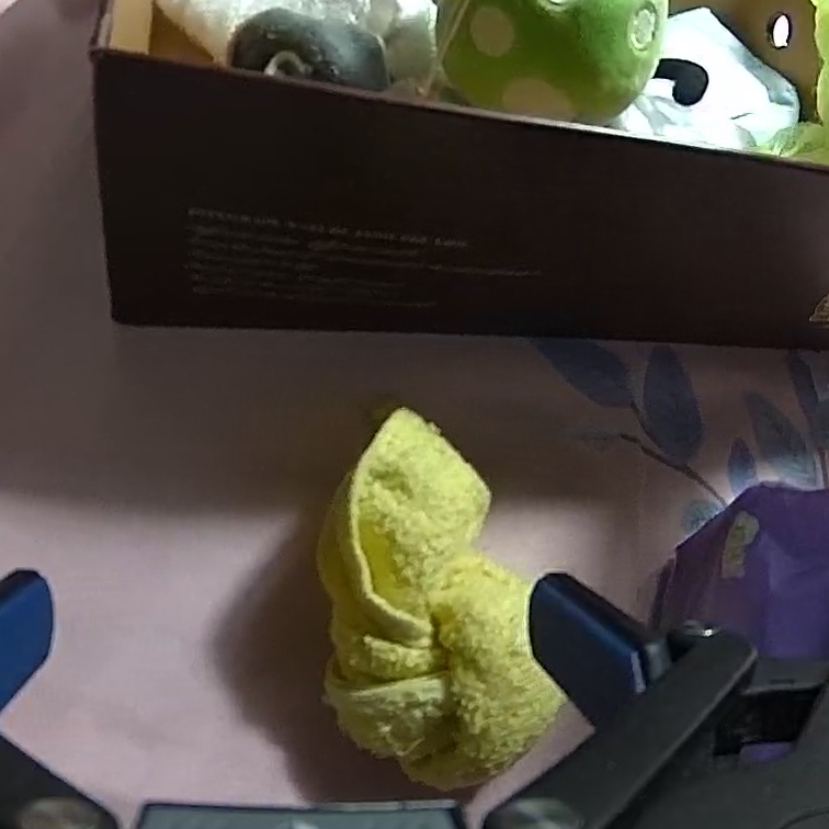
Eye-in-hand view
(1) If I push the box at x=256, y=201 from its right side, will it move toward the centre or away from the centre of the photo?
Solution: Away from the centre.
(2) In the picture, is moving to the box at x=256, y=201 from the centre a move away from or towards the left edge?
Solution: Towards.
